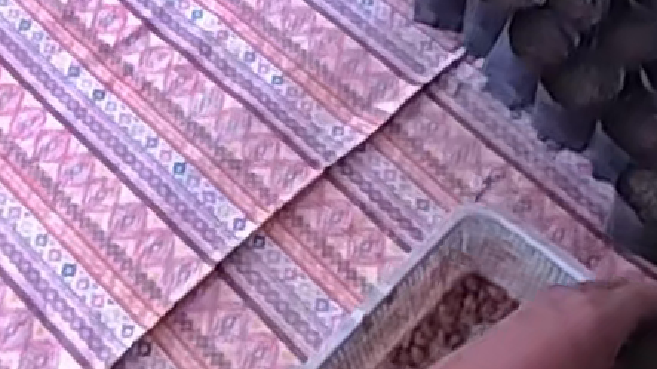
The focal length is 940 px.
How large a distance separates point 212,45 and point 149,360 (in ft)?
1.03

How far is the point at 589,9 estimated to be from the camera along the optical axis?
82.0 cm

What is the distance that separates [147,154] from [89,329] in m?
0.17

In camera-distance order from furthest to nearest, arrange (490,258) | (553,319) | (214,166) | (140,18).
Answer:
(140,18), (214,166), (490,258), (553,319)

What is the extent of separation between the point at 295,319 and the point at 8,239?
0.26 m

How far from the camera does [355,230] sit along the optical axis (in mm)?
802

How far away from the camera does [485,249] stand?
0.75m

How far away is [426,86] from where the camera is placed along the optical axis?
34.13 inches

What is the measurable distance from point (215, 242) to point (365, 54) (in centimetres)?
23.4

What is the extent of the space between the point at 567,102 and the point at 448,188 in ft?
0.41

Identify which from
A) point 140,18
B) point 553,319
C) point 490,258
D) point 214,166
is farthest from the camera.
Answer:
point 140,18

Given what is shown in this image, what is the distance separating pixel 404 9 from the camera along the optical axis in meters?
0.92

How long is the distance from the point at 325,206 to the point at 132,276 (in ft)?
0.56

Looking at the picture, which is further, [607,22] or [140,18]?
[140,18]

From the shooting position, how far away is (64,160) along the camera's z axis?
84.8 centimetres

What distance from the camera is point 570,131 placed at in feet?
2.62

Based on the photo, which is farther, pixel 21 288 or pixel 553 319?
pixel 21 288

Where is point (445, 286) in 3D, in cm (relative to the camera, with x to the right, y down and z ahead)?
(9.4, 8.2, 75.2)

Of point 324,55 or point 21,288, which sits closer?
point 21,288

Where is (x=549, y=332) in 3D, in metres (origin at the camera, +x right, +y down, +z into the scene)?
(0.095, 0.064, 0.404)

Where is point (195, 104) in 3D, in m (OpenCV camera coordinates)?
(-0.124, -0.074, 0.870)

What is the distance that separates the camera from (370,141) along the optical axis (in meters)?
0.84

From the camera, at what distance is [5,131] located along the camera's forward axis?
0.86 metres
